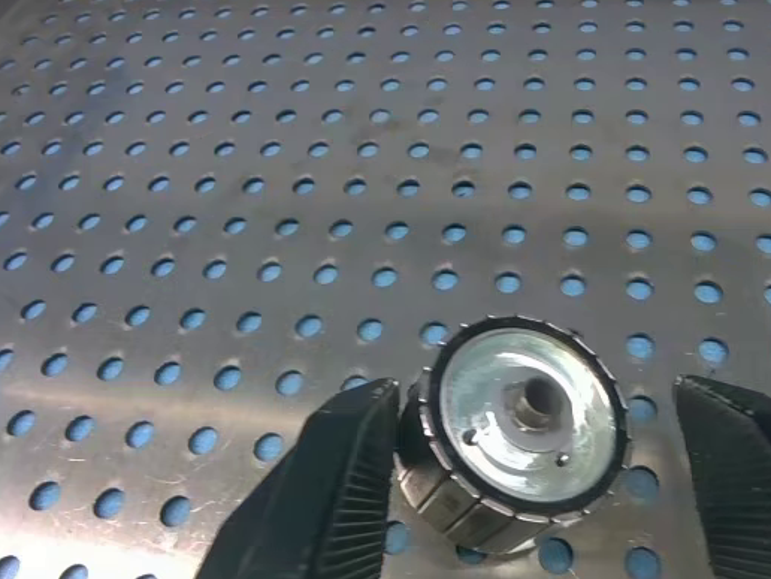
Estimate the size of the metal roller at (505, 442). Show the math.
Real span ≈ 4.4 cm
Opposite edges: (438, 527), (584, 345)
Span in the image = √((584 − 438)² + (527 − 345)²) = 233 px
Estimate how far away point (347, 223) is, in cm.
18.6
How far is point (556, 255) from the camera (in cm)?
17.1
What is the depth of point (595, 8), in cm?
24.1
